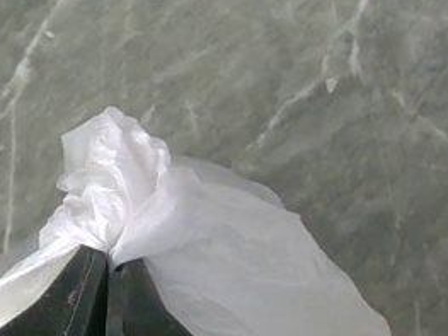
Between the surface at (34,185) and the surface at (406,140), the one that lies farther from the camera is the surface at (34,185).
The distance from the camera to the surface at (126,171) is 15.8cm.
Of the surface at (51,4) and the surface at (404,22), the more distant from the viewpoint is the surface at (51,4).
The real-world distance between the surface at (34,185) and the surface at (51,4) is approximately 13.0cm.
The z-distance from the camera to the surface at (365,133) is 39.5cm.
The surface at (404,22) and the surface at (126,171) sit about 28.7cm from each other.
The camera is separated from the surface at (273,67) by 42.5cm.
